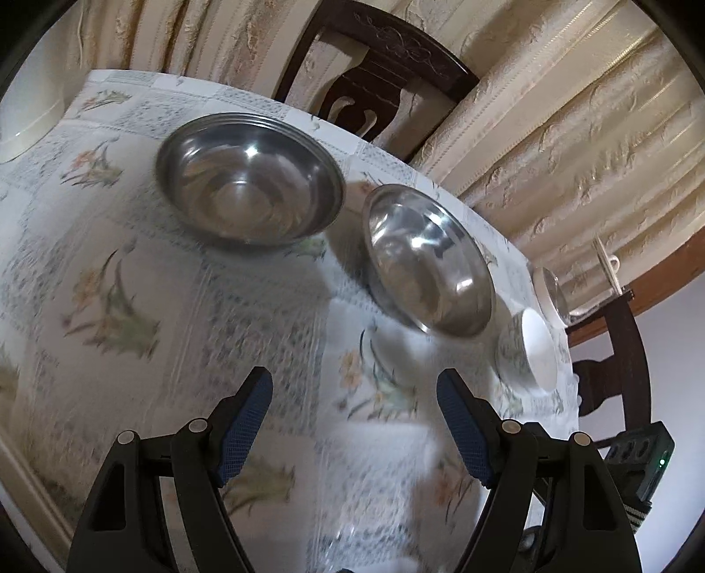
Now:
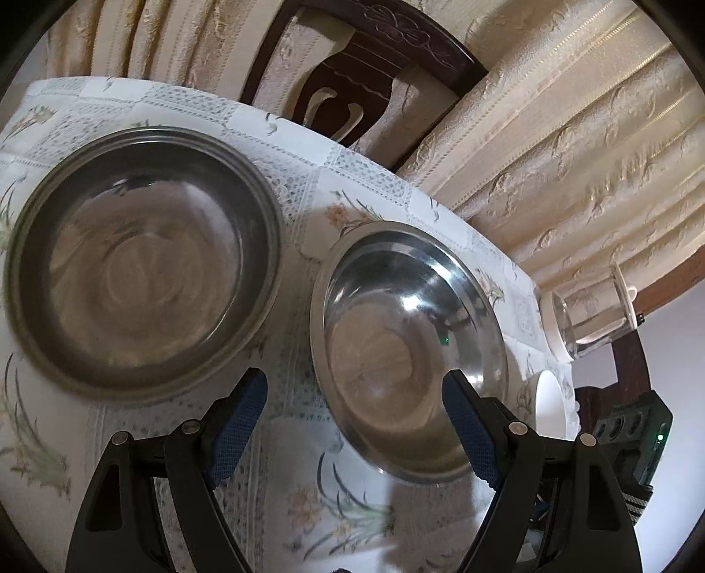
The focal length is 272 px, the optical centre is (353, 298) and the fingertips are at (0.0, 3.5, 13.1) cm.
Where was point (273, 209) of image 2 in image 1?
[336, 172]
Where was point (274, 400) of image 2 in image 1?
[331, 289]
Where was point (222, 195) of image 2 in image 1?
[298, 161]
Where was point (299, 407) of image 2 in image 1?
[347, 295]
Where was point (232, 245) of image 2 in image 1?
[306, 192]
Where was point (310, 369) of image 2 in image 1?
[355, 272]
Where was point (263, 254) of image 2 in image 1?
[331, 197]
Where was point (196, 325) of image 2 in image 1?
[281, 235]
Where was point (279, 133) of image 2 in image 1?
[321, 130]
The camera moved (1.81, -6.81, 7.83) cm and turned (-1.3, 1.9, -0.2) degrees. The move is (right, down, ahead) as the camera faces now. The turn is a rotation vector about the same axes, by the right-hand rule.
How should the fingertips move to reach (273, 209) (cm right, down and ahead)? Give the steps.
Same point in image 1: (336, 172)
Lens distortion: small
With the camera's turn undone = (336, 172) rotated by (1.3, -1.9, 0.2) degrees = (327, 164)
Disparity in x = 327 - 273 = 54 px
Pixels from centre = 327 - 353 = -26 px
Depth = (focal length * move right - pixels from centre * move ahead) / disparity = (272 * 1.81 - (-26) * 7.83) / 54 = (492.32 - (-203.58)) / 54 = 695.9 / 54 = 12.9 cm
Right of the camera ~ -4.1 cm
Down from the camera ~ -4.6 cm
From the fingertips = (right, down, depth) - fingertips = (-4.1, -4.6, 12.9) - (0.0, 3.5, 13.1) = (-4.1, -8.1, -0.2) cm
Between the fingers? no
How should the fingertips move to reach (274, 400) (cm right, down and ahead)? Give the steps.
Same point in image 1: (331, 289)
Lens distortion: too large to triangulate
Estimated depth ~ 13.6 cm
Right of the camera ~ -4.3 cm
Down from the camera ~ 5.6 cm
From the fingertips = (right, down, depth) - fingertips = (-4.3, 5.6, 13.6) - (0.0, 3.5, 13.1) = (-4.3, 2.1, 0.5) cm
Between the fingers? no
